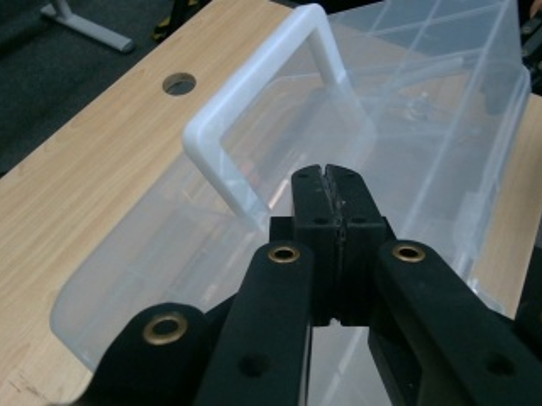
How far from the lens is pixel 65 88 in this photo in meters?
1.512

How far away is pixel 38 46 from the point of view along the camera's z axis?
1.645m

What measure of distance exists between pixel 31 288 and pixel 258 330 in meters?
0.434

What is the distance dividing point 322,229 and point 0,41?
2092mm

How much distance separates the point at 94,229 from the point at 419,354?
0.441 meters

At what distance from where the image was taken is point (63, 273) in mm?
411

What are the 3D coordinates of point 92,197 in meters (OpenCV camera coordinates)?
(-0.215, -0.007, 0.459)

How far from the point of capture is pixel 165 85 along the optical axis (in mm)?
557

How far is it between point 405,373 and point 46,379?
1.297 feet

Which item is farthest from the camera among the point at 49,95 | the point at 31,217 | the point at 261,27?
the point at 49,95

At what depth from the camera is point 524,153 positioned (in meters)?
0.461

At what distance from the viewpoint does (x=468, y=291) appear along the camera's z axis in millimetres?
63

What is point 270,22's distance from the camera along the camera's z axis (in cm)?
62.3

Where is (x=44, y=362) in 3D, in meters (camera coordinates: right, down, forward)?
(-0.215, 0.153, 0.365)

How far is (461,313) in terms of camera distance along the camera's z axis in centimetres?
5.8

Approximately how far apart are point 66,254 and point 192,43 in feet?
1.237

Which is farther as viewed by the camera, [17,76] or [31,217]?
[17,76]

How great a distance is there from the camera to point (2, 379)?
0.360 meters

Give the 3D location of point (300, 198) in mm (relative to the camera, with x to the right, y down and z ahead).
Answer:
(8, -1, 99)

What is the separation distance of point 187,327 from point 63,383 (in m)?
0.374

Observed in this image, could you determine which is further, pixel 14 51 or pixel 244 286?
pixel 14 51

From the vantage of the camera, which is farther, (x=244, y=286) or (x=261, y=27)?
(x=261, y=27)

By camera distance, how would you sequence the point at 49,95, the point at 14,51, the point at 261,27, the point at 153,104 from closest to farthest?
the point at 153,104
the point at 261,27
the point at 49,95
the point at 14,51
